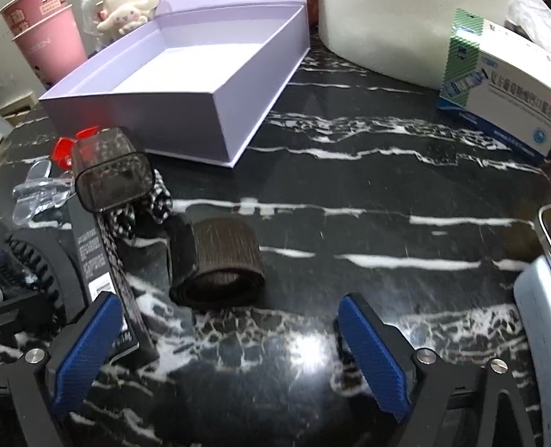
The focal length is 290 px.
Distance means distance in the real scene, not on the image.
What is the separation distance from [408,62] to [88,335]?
1.035 ft

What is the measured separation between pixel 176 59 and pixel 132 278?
30.4 cm

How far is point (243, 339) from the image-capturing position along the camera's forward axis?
0.128 meters

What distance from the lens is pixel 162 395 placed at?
0.366ft

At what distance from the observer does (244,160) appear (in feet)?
0.650

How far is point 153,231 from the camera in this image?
16.8 cm

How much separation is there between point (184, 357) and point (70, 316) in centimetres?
6.3

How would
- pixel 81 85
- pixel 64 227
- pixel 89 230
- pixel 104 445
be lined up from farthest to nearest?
1. pixel 81 85
2. pixel 64 227
3. pixel 89 230
4. pixel 104 445

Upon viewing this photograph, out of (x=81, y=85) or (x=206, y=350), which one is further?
(x=81, y=85)

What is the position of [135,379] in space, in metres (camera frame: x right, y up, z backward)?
(-0.065, -0.078, -0.115)

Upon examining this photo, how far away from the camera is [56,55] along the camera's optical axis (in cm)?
21.8

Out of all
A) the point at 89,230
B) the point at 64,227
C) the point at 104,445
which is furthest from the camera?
the point at 64,227

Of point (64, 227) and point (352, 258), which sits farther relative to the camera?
point (64, 227)

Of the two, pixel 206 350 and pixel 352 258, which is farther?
pixel 352 258

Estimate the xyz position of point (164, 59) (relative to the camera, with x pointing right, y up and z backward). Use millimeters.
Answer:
(-144, 224, -328)

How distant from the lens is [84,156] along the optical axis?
13.3 centimetres

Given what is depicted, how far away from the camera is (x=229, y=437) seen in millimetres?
100

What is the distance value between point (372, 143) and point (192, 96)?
12.9 centimetres

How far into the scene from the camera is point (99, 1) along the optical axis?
29.1 centimetres

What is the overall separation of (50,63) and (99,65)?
0.062m

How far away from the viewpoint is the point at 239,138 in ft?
0.641

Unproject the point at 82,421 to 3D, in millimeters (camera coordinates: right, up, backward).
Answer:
(-93, -105, -99)

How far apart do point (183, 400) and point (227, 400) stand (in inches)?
0.81
